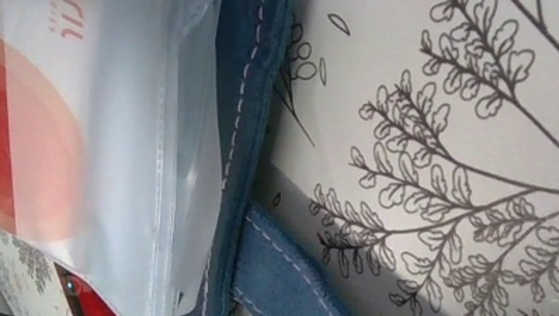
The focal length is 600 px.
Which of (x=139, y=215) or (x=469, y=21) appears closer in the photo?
(x=469, y=21)

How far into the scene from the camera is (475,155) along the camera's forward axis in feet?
0.237

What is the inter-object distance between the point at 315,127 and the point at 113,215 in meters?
0.054

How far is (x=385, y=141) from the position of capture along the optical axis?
0.084m

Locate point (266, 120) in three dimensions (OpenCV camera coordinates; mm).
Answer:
(-2, -6, 100)

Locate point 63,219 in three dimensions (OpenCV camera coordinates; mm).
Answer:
(-47, 14, 142)

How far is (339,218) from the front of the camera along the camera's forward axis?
0.097 m

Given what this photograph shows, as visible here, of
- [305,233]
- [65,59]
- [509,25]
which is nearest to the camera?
[509,25]

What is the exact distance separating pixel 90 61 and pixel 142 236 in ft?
0.112

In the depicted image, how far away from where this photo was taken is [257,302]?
0.373ft

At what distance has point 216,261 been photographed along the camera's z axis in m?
0.114

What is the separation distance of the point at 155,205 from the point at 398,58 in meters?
0.057

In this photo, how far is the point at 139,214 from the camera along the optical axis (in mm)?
122

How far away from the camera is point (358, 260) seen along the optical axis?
9.5cm

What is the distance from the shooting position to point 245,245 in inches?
4.40

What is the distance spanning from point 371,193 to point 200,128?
0.105 feet

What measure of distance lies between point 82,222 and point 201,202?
0.042 metres

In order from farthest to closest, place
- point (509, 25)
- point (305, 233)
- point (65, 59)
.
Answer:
point (65, 59), point (305, 233), point (509, 25)

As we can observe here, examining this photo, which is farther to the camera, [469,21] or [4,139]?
[4,139]

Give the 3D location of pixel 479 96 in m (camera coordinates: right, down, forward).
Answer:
(0.024, -0.007, 0.070)

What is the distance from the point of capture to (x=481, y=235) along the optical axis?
74 mm
